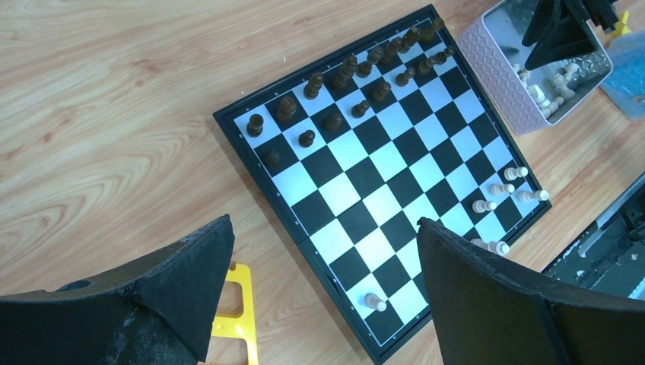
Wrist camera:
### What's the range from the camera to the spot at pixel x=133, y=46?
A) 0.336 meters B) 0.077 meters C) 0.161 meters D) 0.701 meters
A) 0.336 meters

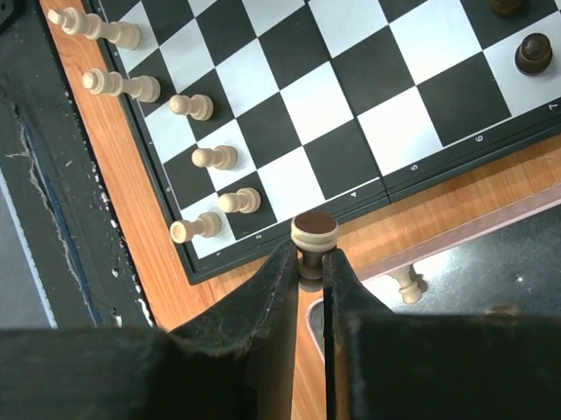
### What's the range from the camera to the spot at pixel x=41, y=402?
0.032 meters

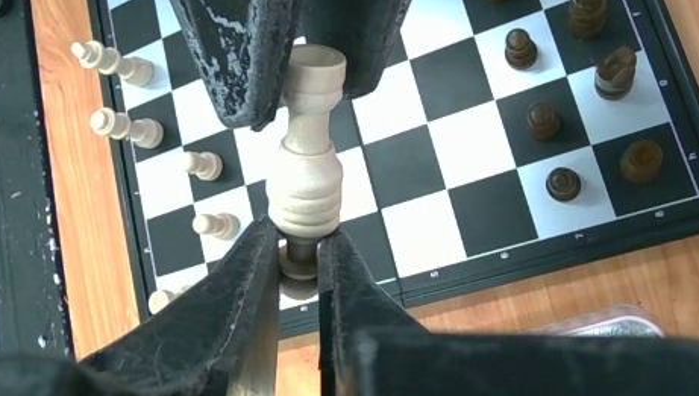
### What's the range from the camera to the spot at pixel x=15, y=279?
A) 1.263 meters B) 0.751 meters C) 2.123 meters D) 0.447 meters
D) 0.447 meters

